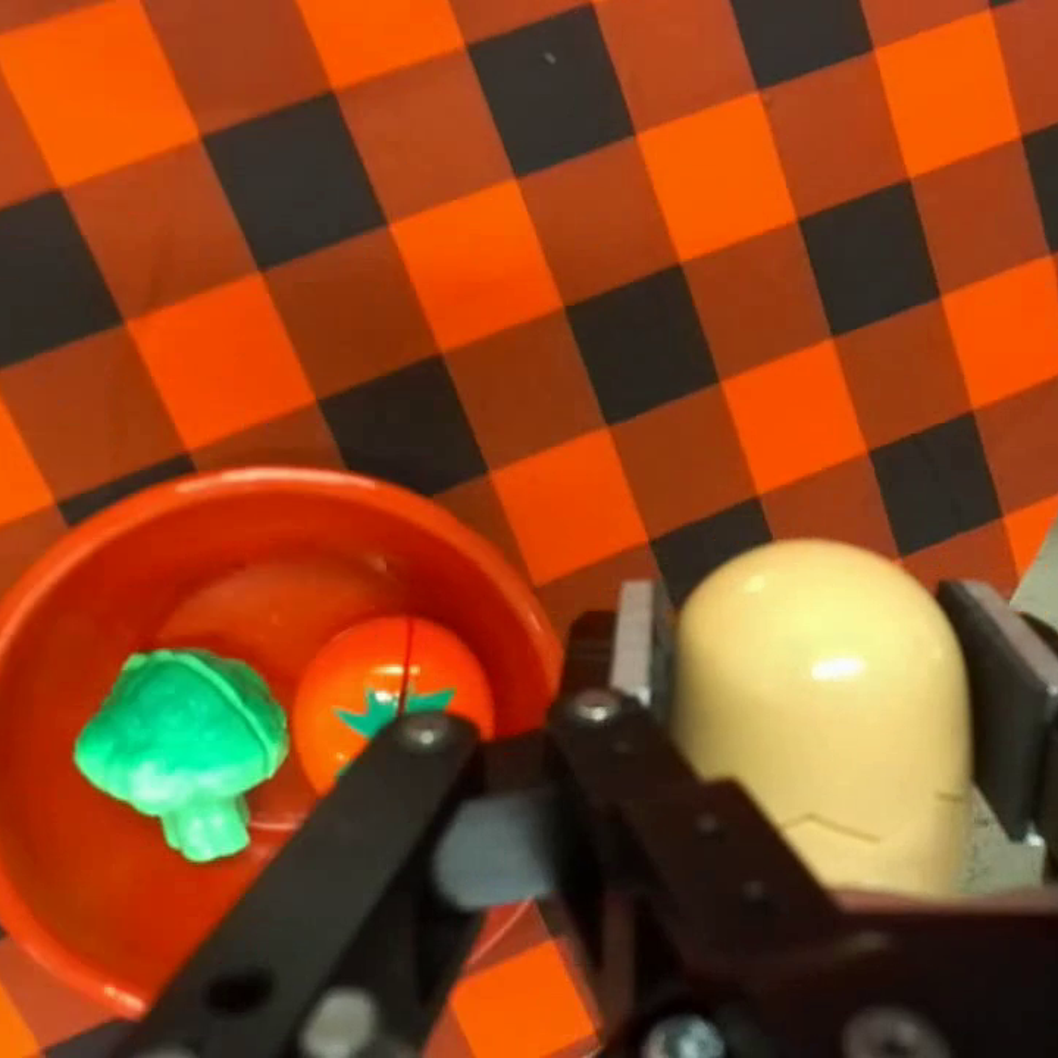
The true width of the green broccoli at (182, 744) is 1.9 in.
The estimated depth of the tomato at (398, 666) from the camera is 12.0 in.
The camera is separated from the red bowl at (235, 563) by 12.8 in.
